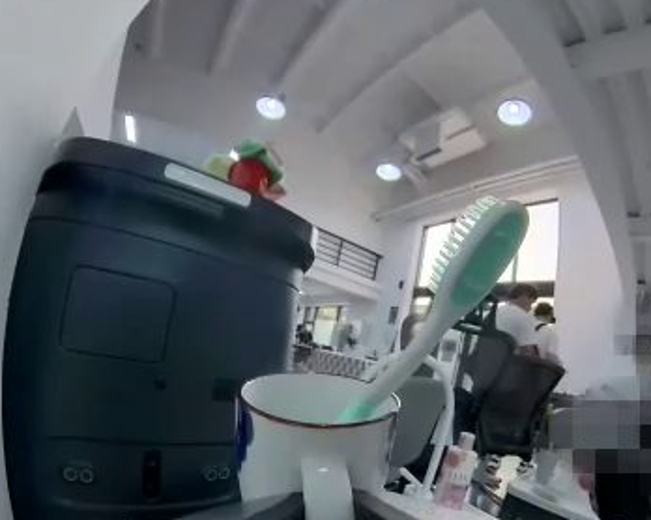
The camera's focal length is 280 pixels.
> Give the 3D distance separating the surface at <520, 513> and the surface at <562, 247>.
Around 4.85 metres
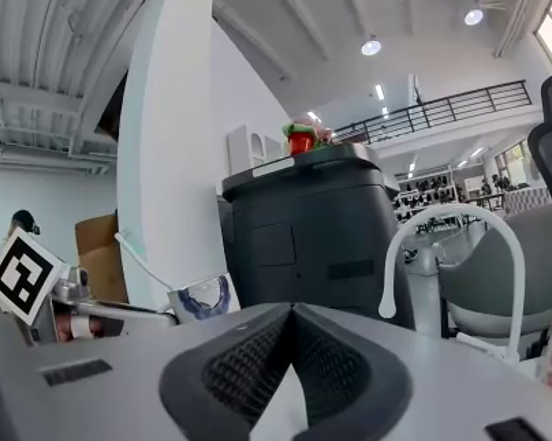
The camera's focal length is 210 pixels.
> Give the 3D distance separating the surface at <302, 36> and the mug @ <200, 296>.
Around 5.80 metres
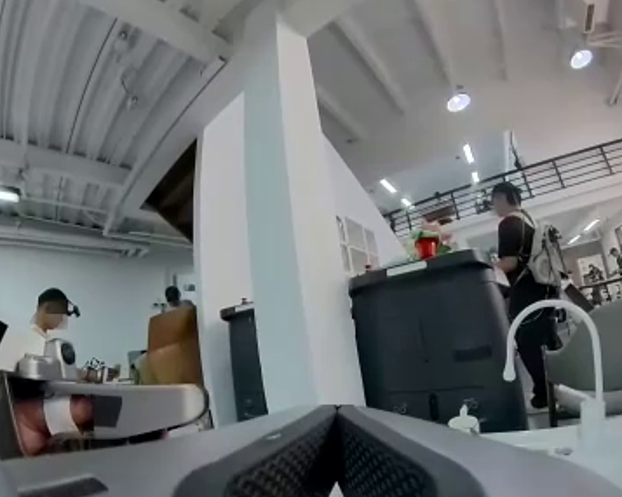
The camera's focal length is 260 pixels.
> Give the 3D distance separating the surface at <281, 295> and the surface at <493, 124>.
Around 6.38 metres
